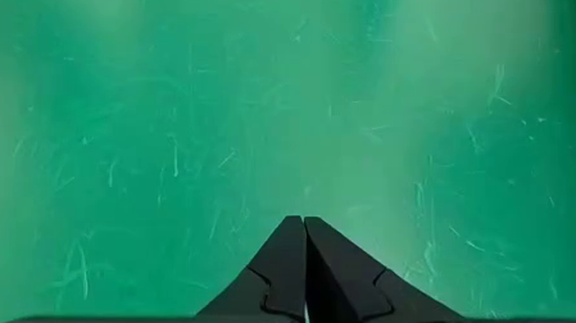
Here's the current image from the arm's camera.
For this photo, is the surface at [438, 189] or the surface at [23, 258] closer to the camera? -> The surface at [23, 258] is nearer the lens.
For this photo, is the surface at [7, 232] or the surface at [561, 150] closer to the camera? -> The surface at [7, 232] is nearer the lens.
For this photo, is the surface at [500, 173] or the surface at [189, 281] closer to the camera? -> The surface at [189, 281] is nearer the lens.
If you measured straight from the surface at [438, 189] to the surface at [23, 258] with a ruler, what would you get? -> Estimated: 23.1 cm.
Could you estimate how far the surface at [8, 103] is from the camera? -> Close to 25.3 cm.
